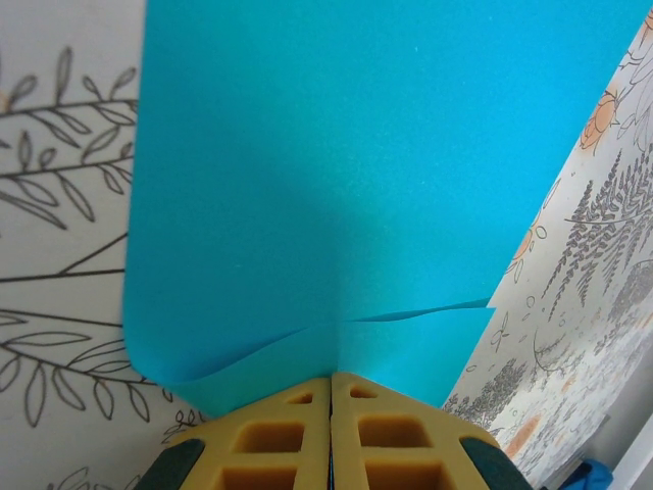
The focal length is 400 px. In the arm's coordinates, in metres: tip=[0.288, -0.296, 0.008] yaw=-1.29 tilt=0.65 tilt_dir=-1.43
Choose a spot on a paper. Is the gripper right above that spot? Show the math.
Paper: pixel (350, 162)
Where the gripper would land: (326, 390)
Gap right in the image ~ 0.005 m
Gap up in the image ~ 0.055 m
Image right, in the arm's axes = (cos(yaw), sin(yaw)) = (cos(-1.29), sin(-1.29)) = (0.277, -0.961)
Image up, in the arm's axes = (-sin(yaw), cos(yaw)) = (0.961, 0.277)
Move = gap right * image right + gap up * image up = 0.005 * (0.277, -0.961) + 0.055 * (0.961, 0.277) = (0.054, 0.010) m
Target = tip + move = (0.288, -0.296) + (0.054, 0.010) = (0.342, -0.286) m
Length of the move = sqrt(0.054**2 + 0.010**2) = 0.055 m
Lined up (within 0.02 m)? 0.055 >= 0.02, so no
